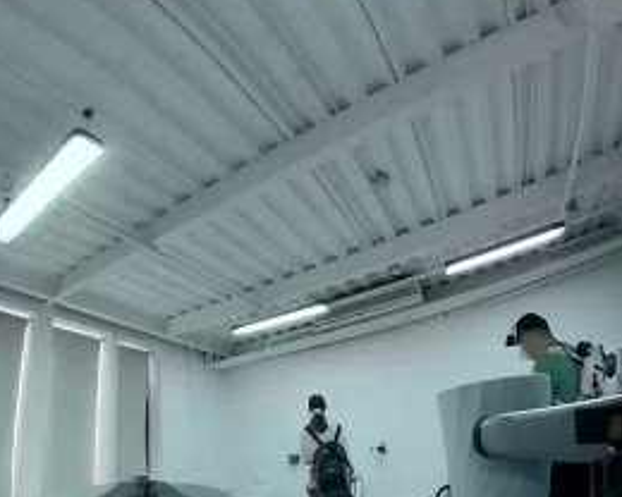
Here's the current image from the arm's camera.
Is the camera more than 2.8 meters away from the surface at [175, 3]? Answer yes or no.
No.

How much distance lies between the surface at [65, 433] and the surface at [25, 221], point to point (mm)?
2832 millimeters.

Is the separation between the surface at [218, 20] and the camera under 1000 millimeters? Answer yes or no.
No.

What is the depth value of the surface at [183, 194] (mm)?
2843 millimeters.

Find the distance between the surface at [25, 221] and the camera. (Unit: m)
1.917 meters.

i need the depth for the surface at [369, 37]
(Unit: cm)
216.4 centimeters.

